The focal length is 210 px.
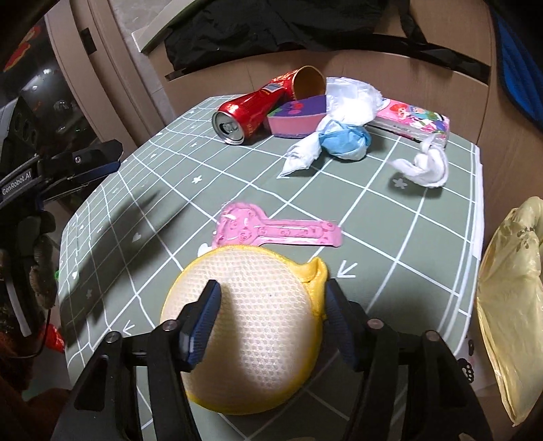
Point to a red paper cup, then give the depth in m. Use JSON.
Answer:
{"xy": [302, 81], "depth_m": 0.244}

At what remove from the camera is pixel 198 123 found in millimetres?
362

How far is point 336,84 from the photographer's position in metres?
0.175

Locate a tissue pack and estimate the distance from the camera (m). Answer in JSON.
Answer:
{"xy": [414, 122], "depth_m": 0.170}

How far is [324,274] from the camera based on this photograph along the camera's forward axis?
115 mm

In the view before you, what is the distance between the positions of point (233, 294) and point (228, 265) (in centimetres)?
2.0

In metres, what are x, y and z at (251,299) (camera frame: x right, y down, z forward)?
(-0.010, 0.037, 0.107)

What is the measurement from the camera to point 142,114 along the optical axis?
0.607m

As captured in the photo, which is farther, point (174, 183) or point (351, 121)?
point (174, 183)

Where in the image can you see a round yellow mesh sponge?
[258, 326]

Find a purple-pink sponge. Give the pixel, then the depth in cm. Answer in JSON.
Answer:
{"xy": [299, 115], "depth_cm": 20.6}

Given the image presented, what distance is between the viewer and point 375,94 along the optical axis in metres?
0.148

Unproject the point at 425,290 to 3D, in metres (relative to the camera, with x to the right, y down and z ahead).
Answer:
(0.099, 0.039, 0.102)

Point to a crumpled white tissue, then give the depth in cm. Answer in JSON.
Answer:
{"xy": [424, 166], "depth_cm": 13.6}

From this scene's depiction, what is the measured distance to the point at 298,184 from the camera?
18.4 centimetres

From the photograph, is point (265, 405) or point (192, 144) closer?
point (265, 405)

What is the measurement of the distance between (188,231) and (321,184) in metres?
0.127

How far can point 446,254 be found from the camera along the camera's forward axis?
109 mm

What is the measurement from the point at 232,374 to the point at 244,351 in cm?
1.4

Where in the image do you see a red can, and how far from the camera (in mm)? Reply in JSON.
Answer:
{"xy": [249, 114], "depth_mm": 217}

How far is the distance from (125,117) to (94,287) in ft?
2.472

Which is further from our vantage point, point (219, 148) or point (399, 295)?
point (219, 148)

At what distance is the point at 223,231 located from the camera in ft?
0.549
